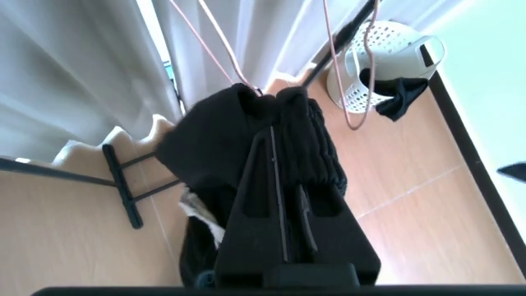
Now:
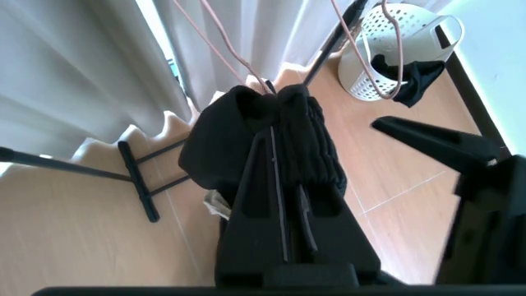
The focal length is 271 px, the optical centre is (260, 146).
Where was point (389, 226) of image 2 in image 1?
[372, 236]
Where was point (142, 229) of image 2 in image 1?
[124, 236]
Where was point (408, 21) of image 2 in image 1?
[394, 39]
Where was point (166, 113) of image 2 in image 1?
[155, 116]
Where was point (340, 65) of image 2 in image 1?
[329, 77]
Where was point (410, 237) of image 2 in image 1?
[392, 247]
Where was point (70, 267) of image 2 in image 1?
[44, 275]
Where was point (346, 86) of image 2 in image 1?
[334, 98]
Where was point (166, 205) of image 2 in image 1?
[150, 212]
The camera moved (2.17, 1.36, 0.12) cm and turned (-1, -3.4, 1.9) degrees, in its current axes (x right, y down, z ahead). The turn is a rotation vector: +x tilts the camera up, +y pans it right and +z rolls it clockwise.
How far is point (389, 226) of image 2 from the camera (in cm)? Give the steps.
Same point in image 1: (372, 236)
Lens distortion: small
With the camera's turn undone = (372, 236) rotated by (1, 3.4, -1.9) degrees = (394, 229)
Disparity in x = 394 − 389 = 5 px, too small to triangulate
Estimated depth ≈ 130.7 cm
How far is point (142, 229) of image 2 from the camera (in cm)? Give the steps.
Same point in image 1: (124, 236)
Lens distortion: small
With the camera's turn undone = (124, 236) rotated by (1, 3.4, -1.9) degrees = (147, 232)
Disparity in x = 147 − 142 = 5 px, too small to triangulate
Estimated depth ≈ 119.9 cm
